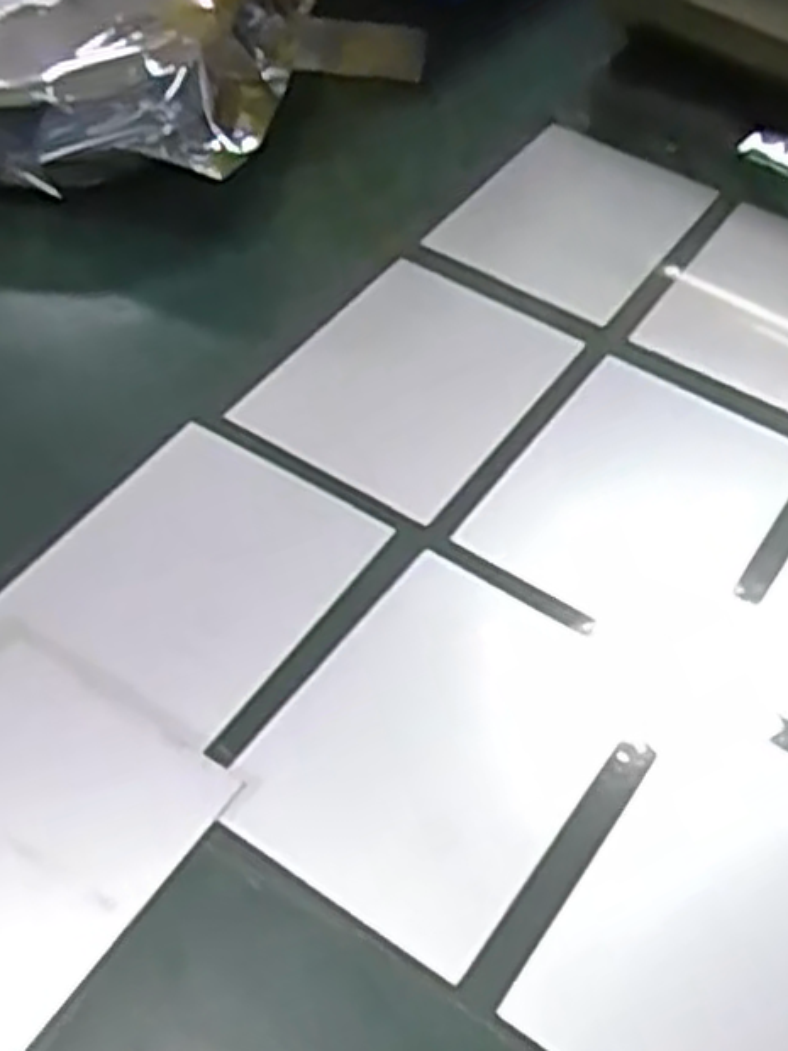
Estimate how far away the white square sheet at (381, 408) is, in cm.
38.6
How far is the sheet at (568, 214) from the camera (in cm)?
45.1
